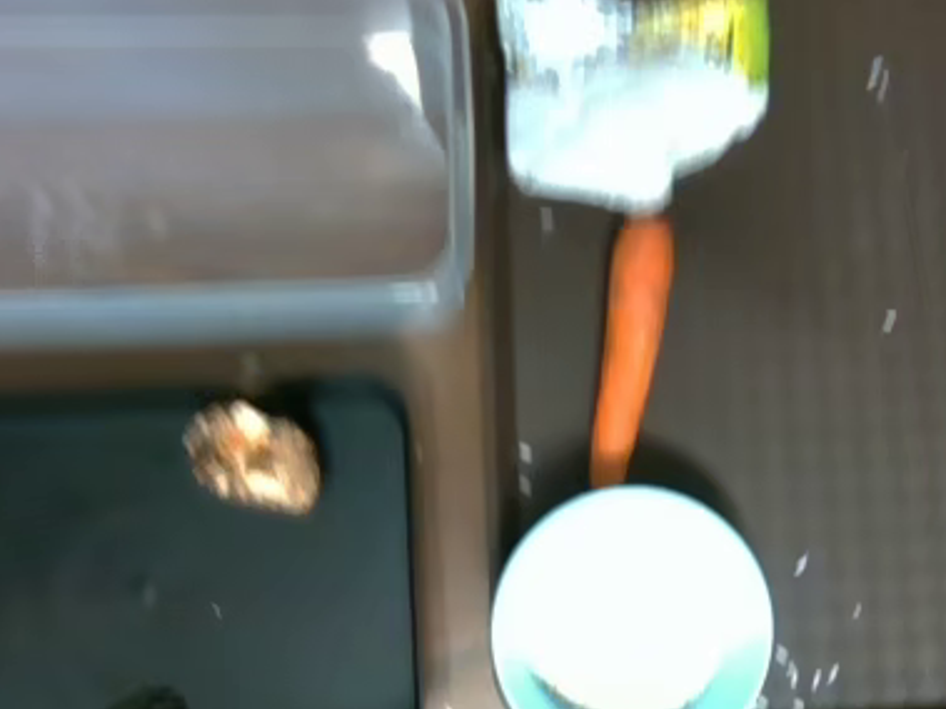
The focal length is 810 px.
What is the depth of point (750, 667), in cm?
35.3
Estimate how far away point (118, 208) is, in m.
0.39
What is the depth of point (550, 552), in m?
0.35
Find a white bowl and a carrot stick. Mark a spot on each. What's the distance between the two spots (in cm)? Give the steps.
White bowl: at (637, 540), depth ≈ 36.3 cm
Carrot stick: at (642, 253), depth ≈ 38.1 cm
Difference in the image plane ≈ 13.2 cm
Depth difference = 38.1 - 36.3 = 1.8 cm
Total distance = √(difference in the image plane² + depth difference²) = √(13.2² + 1.8²) = 13.3 cm
